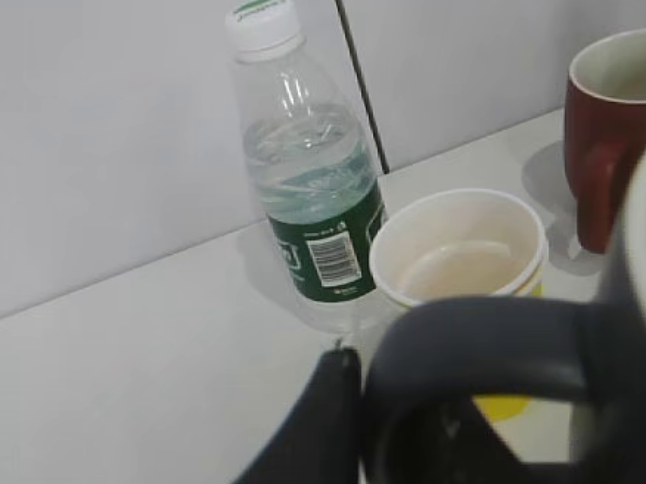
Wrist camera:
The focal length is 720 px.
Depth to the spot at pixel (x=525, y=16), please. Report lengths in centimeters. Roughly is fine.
Estimated at 46 cm.
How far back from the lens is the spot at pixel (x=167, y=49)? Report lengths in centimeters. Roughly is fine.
Its depth is about 41 cm.
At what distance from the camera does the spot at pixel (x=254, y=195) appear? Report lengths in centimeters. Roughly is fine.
48 cm or so.
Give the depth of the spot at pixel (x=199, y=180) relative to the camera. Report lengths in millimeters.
It's roughly 462 mm from the lens.
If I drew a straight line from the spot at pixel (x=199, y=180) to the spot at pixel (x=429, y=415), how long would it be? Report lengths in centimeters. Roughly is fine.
Estimated: 38 cm.
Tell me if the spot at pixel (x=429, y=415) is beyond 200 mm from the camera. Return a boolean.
False
